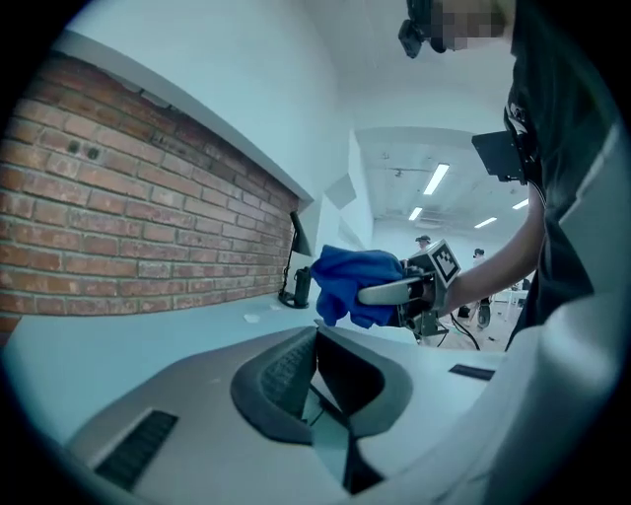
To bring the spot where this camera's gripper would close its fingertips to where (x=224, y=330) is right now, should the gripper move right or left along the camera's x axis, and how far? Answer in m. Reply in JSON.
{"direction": "left", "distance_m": 0.297}

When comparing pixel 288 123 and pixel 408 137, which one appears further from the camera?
pixel 408 137

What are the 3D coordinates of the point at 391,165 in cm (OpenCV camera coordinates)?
(160.2, -180.9, 266.6)

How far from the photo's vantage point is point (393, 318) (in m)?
0.200

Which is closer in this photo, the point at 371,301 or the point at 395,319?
the point at 371,301

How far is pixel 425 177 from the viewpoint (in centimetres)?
272.5

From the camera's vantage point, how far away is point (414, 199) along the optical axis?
3.796 m

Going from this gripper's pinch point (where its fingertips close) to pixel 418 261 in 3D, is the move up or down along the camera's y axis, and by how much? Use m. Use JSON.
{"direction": "up", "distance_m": 0.036}

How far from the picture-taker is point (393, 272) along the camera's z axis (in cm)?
18.8

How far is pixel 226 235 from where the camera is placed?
59.1cm

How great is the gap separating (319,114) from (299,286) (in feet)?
4.082

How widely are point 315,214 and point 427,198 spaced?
4.256 metres

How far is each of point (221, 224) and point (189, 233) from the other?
0.140 metres

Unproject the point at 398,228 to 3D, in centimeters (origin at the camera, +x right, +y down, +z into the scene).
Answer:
(299.0, -82.8, 490.3)

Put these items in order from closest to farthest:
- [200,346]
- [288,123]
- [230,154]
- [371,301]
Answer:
[371,301]
[200,346]
[230,154]
[288,123]

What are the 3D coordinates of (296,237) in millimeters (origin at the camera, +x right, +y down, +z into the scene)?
(-105, -78, 811)

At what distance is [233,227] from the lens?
2.025ft

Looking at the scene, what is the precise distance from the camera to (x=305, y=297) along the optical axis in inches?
29.80

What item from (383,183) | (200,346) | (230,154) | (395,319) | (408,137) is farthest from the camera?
(383,183)

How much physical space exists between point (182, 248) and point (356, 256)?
579 mm

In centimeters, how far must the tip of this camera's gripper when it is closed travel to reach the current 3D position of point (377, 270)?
10.5

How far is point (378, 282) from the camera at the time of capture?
7.10 inches

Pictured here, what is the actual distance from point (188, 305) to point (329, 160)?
1232mm

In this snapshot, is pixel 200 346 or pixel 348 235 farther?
pixel 348 235

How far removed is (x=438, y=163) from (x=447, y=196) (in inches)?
61.53

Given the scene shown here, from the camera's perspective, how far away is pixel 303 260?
777 millimetres

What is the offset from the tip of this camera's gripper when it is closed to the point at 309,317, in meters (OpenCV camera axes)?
(-0.037, 0.246, 0.533)
